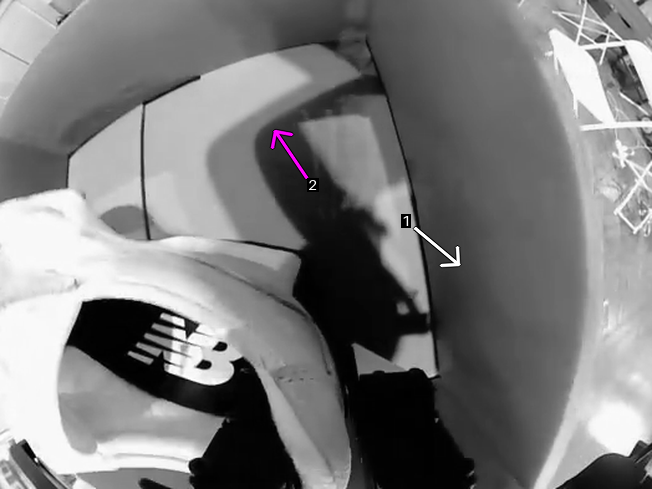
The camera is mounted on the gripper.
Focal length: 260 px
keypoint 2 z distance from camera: 17.7 cm
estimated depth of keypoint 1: 12.2 cm
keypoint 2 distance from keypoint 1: 15.0 cm
